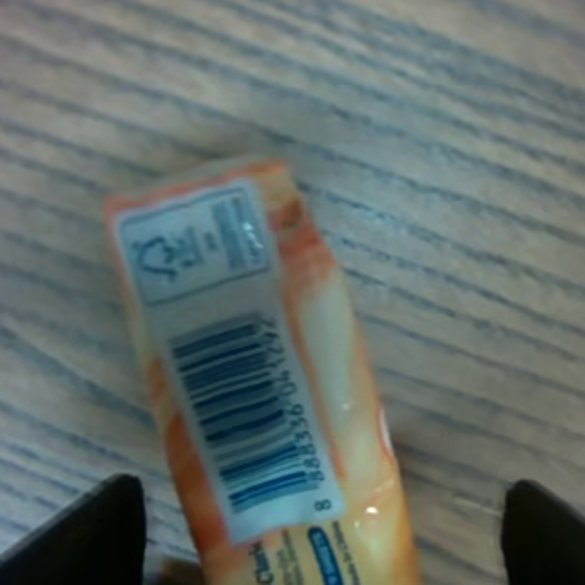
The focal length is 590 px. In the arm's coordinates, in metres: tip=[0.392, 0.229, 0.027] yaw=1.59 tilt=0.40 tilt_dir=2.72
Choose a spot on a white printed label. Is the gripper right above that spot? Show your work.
White printed label: pixel (196, 241)
Where the gripper would land: (328, 508)
Offset right in the picture: about -0.019 m
Offset up in the picture: about 0.042 m
Picture right, in the arm's axes = (cos(yaw), sin(yaw)) = (cos(1.59), sin(1.59)) = (-0.019, 1.000)
Picture up, in the arm's axes = (-sin(yaw), cos(yaw)) = (-1.000, -0.019)
Move = offset right * picture right + offset up * picture up = -0.019 * (-0.019, 1.000) + 0.042 * (-1.000, -0.019) = (-0.042, -0.020) m
Target = tip + move = (0.392, 0.229) + (-0.042, -0.020) = (0.350, 0.209) m
Length of the move = sqrt((-0.042)^2 + (-0.020)^2) = 0.047 m
Lined up (within 0.02 m)? 0.047 >= 0.02, so no
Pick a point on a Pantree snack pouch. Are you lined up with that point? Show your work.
Pantree snack pouch: pixel (245, 330)
Where the gripper would land: (328, 508)
Offset right in the picture: about -0.013 m
Offset up in the picture: about 0.032 m
Picture right, in the arm's axes = (cos(yaw), sin(yaw)) = (cos(1.59), sin(1.59)) = (-0.019, 1.000)
Picture up, in the arm's axes = (-sin(yaw), cos(yaw)) = (-1.000, -0.019)
Move = offset right * picture right + offset up * picture up = -0.013 * (-0.019, 1.000) + 0.032 * (-1.000, -0.019) = (-0.032, -0.014) m
Target = tip + move = (0.392, 0.229) + (-0.032, -0.014) = (0.360, 0.215) m
Length of the move = sqrt((-0.032)^2 + (-0.014)^2) = 0.035 m
Lined up (within 0.02 m)? 0.035 >= 0.02, so no
